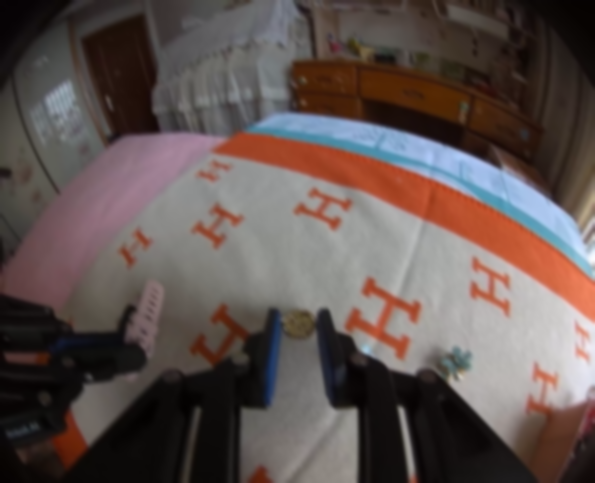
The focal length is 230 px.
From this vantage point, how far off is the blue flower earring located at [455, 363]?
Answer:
about 103 millimetres
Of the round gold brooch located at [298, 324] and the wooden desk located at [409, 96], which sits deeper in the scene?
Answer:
the wooden desk
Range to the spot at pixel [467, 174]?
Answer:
about 235 millimetres
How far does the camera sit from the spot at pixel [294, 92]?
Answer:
about 1010 millimetres
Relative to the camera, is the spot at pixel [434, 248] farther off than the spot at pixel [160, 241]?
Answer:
no
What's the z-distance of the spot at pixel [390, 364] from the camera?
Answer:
about 122 millimetres
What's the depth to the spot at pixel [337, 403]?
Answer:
about 67 millimetres
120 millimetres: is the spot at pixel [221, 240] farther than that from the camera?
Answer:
yes
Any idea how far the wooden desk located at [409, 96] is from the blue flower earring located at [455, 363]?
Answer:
about 986 millimetres
